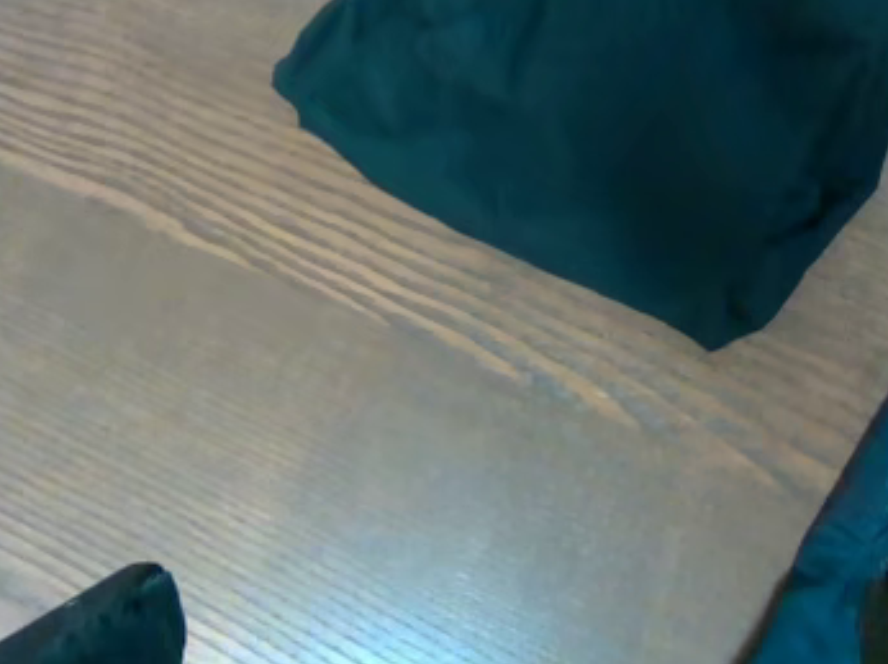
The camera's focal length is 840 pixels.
How far to go forward till I'm level with the dark garment located at (599, 67)? A rough figure will do.
=> about 37 cm
Follow the gripper's pointing line: does it get within 2.8 cm of the dark garment located at (599, 67)? Write 1 for yes and 0 for no.
=> 0
